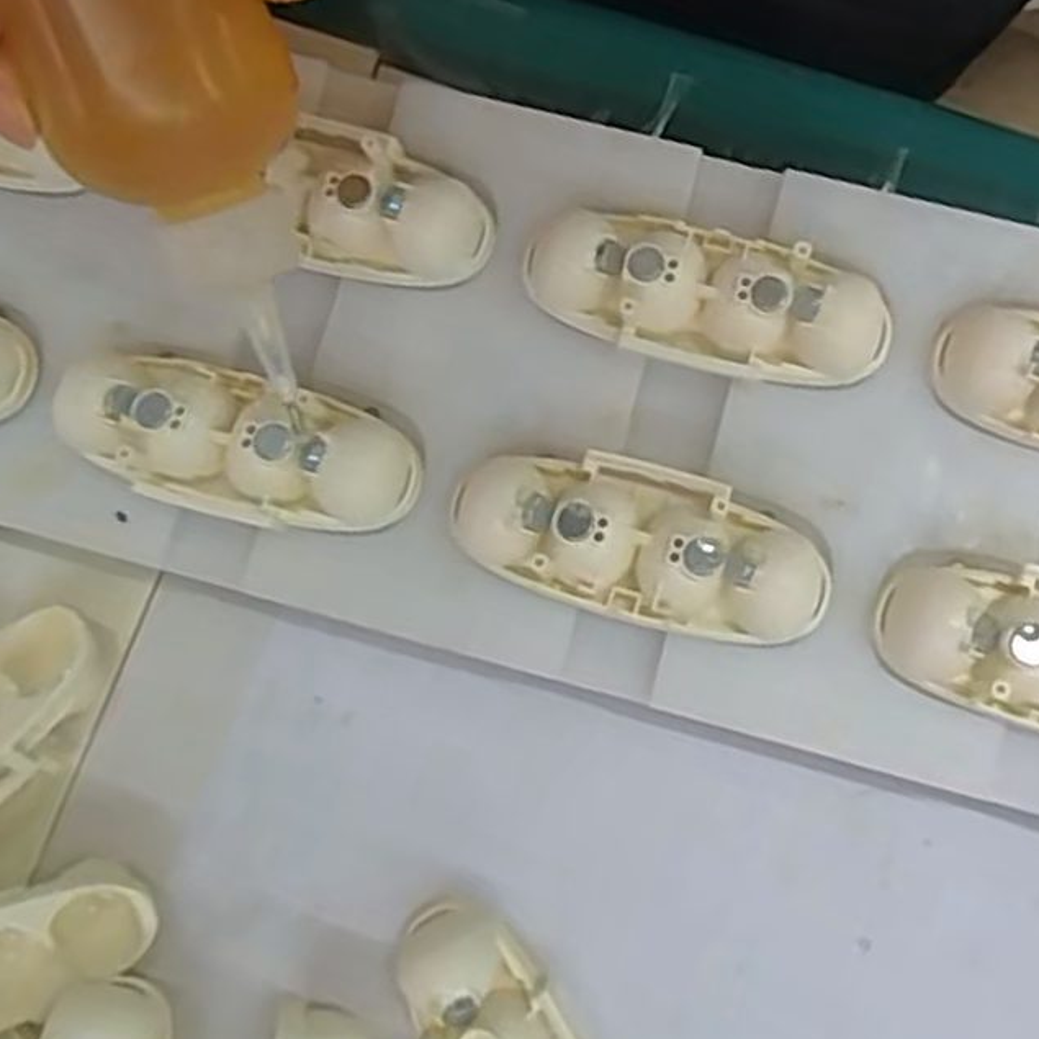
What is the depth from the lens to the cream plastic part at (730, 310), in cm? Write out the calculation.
Edge pixels: (526, 261), (892, 338)
Actual span across the view ≈ 6.5 cm
Span in the image = √((892 - 526)² + (338 - 261)²) = 374 px
Focal length ≈ 1200 px
Depth = focal length × actual span / span in the image = 1200 × 6.5 / 374 = 20.9 cm
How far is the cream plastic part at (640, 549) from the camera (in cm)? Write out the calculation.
Edge pixels: (455, 493), (831, 593)
Actual span across the view ≈ 6.5 cm
Span in the image = √((831 - 455)² + (593 - 493)²) = 389 px
Depth = focal length × actual span / span in the image = 1200 × 6.5 / 389 = 20.1 cm
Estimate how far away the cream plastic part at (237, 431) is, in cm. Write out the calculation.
Edge pixels: (53, 396), (416, 500)
Actual span across the view ≈ 6.5 cm
Span in the image = √((416 - 53)² + (500 - 396)²) = 378 px
Depth = focal length × actual span / span in the image = 1200 × 6.5 / 378 = 20.6 cm
